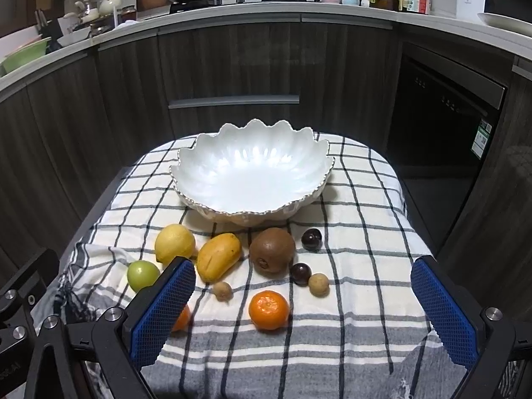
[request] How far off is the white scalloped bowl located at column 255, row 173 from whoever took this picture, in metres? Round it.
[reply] 0.51 m
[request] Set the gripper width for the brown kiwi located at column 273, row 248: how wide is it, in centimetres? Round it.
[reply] 6 cm
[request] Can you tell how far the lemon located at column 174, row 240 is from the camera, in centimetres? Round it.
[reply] 31 cm
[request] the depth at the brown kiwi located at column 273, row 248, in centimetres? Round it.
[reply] 32 cm
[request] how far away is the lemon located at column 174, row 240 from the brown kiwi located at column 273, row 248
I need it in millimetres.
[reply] 134 mm
